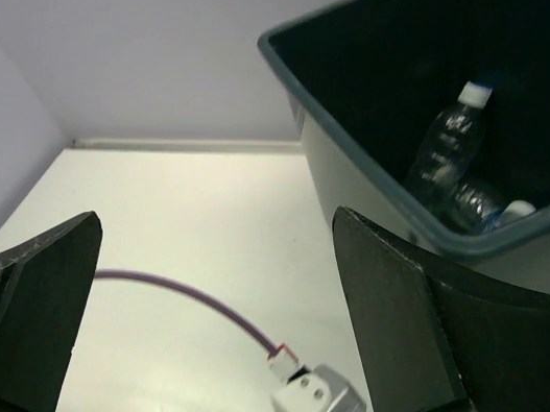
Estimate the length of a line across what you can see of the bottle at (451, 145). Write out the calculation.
Physical size ≈ 6.3 cm
Edges: (427, 132), (472, 157)
Apparent size = √((472 − 427)² + (157 − 132)²) = 51 px
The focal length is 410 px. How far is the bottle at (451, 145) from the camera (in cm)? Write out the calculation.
Distance from the camera = focal length × physical size ÷ apparent size = 410 × 6.3 ÷ 51 = 50.6 cm
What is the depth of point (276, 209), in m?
0.710
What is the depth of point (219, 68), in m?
0.763
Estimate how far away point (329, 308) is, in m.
0.560
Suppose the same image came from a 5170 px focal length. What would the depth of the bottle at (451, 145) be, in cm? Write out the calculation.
Distance from the camera = focal length × physical size ÷ apparent size = 5170 × 6.3 ÷ 51 = 638.6 cm
